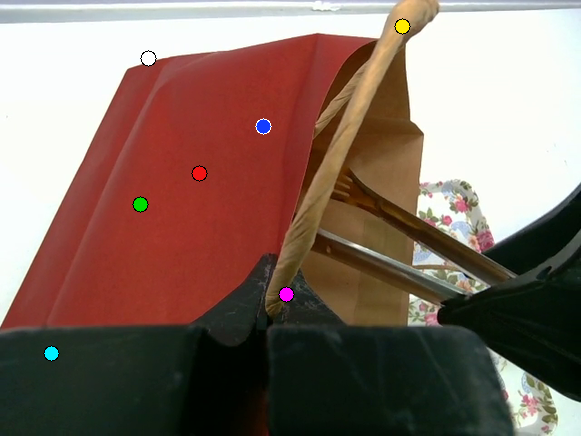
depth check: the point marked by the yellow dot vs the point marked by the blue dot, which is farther point marked by the blue dot
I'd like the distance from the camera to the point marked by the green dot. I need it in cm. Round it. 19
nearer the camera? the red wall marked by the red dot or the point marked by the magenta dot point marked by the magenta dot
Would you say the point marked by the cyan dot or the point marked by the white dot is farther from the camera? point marked by the white dot
